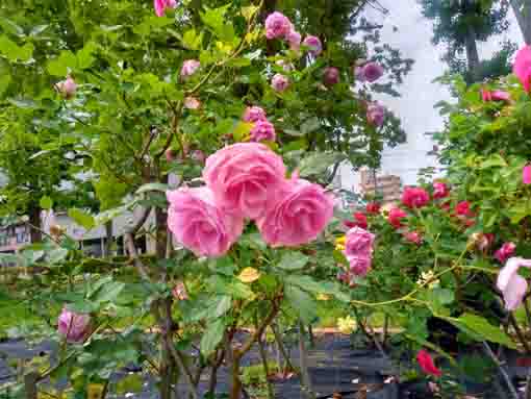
(1) From the camera's point of view, which is nearer: the spot at pixel column 111, row 97 or the pink flower cluster at column 250, row 199? Reply in plain English.
Solution: The pink flower cluster at column 250, row 199 is nearer.
(2) Tell me the distance between the camera and the spot at pixel column 263, row 213. Reply in plain English.
Solution: Roughly 68.1 cm.
(3) What distance separates the spot at pixel column 302, row 193 from the camera? Reply in plain English.
Solution: About 67.7 cm.
(4) camera to the spot at pixel column 209, row 242 distance pls
Reply in plain English.
Solution: 69.6 cm from the camera.
